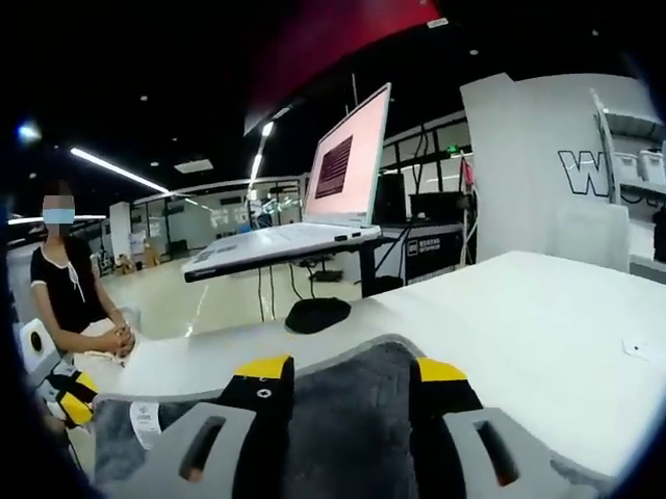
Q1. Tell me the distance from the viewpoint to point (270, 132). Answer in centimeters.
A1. 318.8

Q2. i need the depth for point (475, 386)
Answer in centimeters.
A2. 15.2

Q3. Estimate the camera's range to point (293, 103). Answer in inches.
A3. 15.3

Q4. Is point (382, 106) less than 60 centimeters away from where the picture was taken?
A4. yes

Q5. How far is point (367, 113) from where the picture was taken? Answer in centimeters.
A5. 31.5

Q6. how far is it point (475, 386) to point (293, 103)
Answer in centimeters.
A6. 57.3

